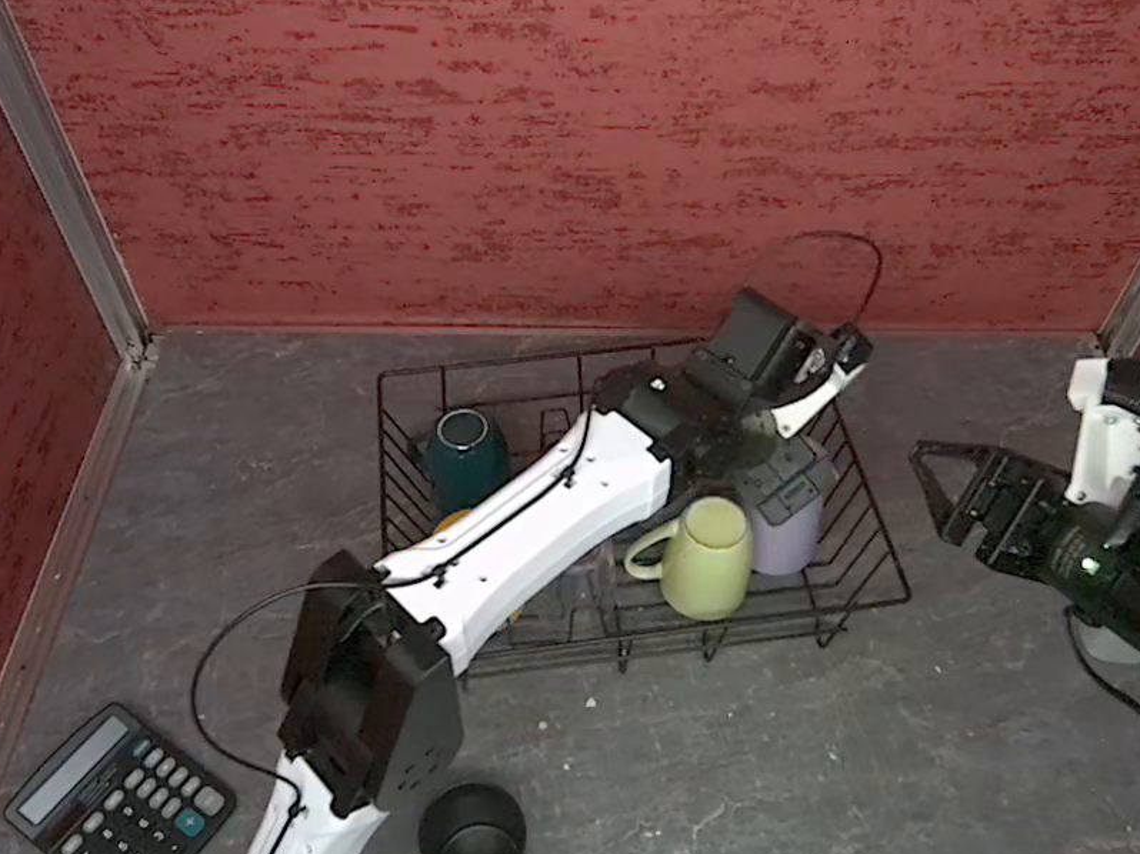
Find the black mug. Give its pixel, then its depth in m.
(473, 836), 0.852 m
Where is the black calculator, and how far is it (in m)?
(126, 810), 0.853 m
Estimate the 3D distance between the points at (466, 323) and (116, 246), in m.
0.407
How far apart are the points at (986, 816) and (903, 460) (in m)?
0.389
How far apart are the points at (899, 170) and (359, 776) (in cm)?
84.1
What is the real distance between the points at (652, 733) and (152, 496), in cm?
58.1
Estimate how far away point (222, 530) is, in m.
1.060
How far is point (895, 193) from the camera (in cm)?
111.8
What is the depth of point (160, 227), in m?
1.160
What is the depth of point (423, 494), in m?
1.046
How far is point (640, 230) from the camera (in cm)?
115.6
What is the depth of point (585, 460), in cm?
60.6
